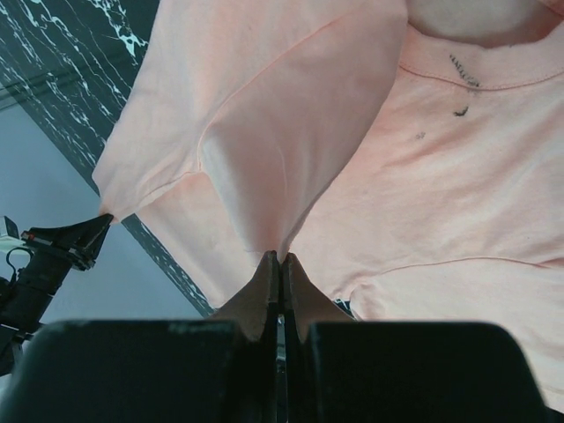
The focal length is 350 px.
<question>Straight-line distance, the surface at 28,232 to the surface at 297,86 in centimeters?</question>
<answer>55.1 cm</answer>
<question>Which sits in front relative to the camera, the surface at 346,203 or the surface at 531,33?</question>
<answer>the surface at 531,33</answer>
<question>If I drew a straight line from the surface at 103,86 to the surface at 531,33, how long would it be in centimeters?</question>
<answer>45.2 cm</answer>
<question>Between the surface at 297,86 and the surface at 103,86, which is at greater depth?</question>
<answer>the surface at 103,86</answer>
<question>How much further from the lens than the surface at 464,30 is the surface at 473,182 in centimeters?</question>
<answer>4.5 cm</answer>
<question>What's the depth of the surface at 28,232 in this frame in centimeters?</question>
<answer>54.8 cm</answer>
